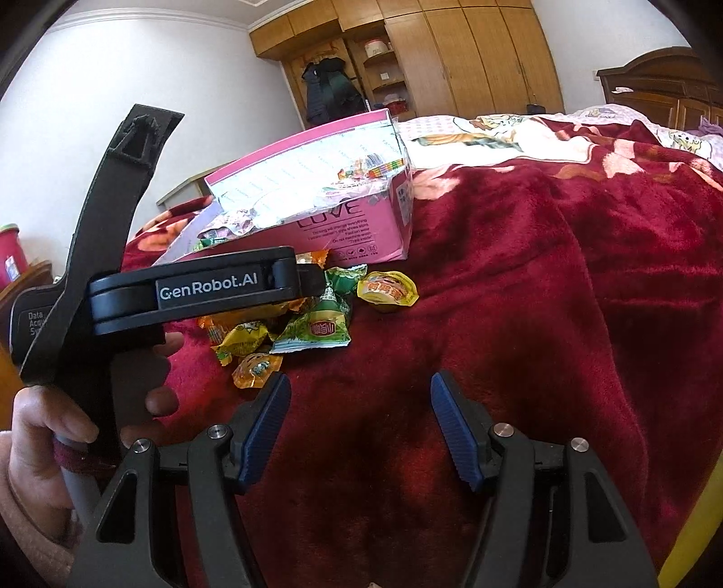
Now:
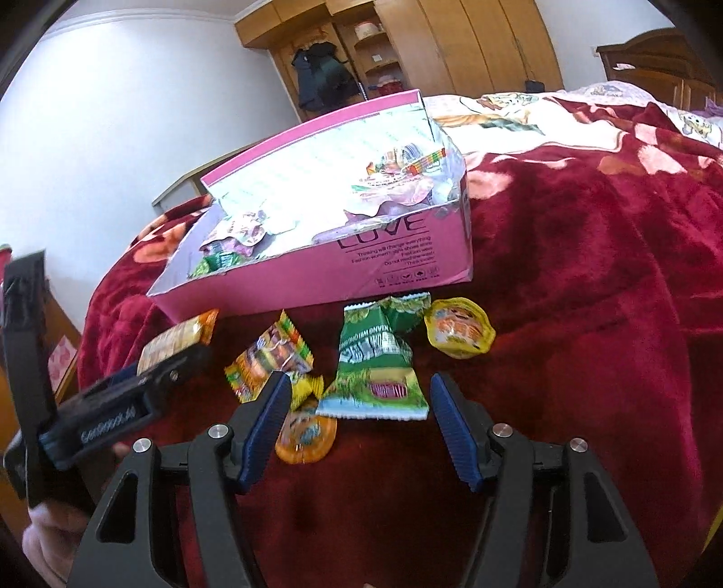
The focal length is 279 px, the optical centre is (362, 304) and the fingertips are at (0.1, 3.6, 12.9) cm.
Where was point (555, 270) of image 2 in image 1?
[481, 251]
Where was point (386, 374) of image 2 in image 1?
[322, 314]
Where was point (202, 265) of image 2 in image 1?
[198, 245]
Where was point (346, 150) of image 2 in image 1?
[326, 159]
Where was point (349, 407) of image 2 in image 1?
[294, 345]
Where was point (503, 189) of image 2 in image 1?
[450, 190]
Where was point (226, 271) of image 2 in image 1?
[215, 246]
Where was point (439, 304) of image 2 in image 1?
[375, 274]
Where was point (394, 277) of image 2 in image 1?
[341, 253]
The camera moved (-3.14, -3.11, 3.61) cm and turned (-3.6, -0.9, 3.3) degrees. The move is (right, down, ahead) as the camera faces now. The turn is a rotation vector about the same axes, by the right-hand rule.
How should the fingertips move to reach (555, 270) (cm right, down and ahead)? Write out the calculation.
In image 1: (481, 251)
Lens distortion: too large to triangulate
Depth by eye ≈ 13.0 cm
Right of the camera ≈ 11.0 cm
Down from the camera ≈ -1.9 cm
Offset = (right, down, depth) - fingertips = (11.0, -1.9, 13.0) - (0.1, 3.6, 12.9) = (10.9, -5.5, 0.1) cm
Is that point where the fingertips would close? no
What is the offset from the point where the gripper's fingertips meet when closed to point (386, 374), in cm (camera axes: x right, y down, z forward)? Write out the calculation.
In image 1: (322, 314)
Lens distortion: small
With the camera's turn undone = (322, 314) rotated by (3.6, 0.9, -3.3) degrees = (327, 299)
Disparity in y = 299 - 374 = -75 px
Pixels from centre = 299 - 304 = -5 px
Depth = (focal length * move down - pixels from centre * move ahead) / disparity = (279 * (-3.11) - (-5) * 3.61) / (-75) = (-867.69 - (-18.05)) / (-75) = -849.64 / (-75) = 11.3 cm
Right of the camera = (x - centre x) * depth / focal length = (386 - 362) * 11.3 / 279 = 1.0 cm
Down from the camera = (y - centre y) * depth / focal length = (374 - 304) * 11.3 / 279 = 2.8 cm
Offset = (right, down, depth) - fingertips = (1.0, 2.8, 11.3) - (0.1, 3.6, 12.9) = (0.9, -0.8, -1.6) cm
Is that point where the fingertips would close? maybe
